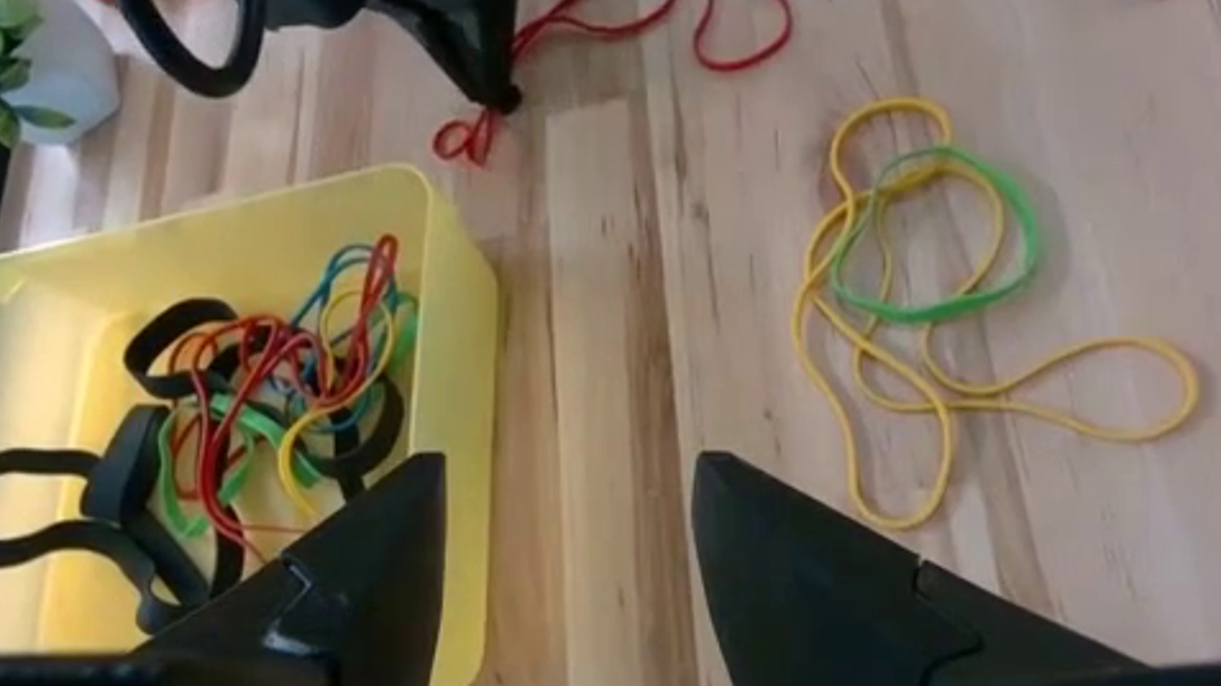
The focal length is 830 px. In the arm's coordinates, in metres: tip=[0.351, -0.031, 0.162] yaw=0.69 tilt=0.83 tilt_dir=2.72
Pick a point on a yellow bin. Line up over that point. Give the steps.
Yellow bin: at (57, 303)
Going straight down, the gripper lands at: (791, 597)
Gap right in the picture ≈ -0.328 m
Gap up in the picture ≈ 0.152 m
Picture right, in the arm's axes = (cos(yaw), sin(yaw)) = (cos(0.69), sin(0.69)) = (0.771, 0.637)
Picture up, in the arm's axes = (-sin(yaw), cos(yaw)) = (-0.637, 0.771)
Move = gap right * picture right + gap up * picture up = -0.328 * (0.771, 0.637) + 0.152 * (-0.637, 0.771) = (-0.350, -0.092) m
Goal = tip + move = (0.351, -0.031) + (-0.350, -0.092) = (0.001, -0.123) m
Length of the move = sqrt((-0.350)^2 + (-0.092)^2) = 0.362 m
Lined up to begin with (within 0.02 m)? 0.362 >= 0.02, so no
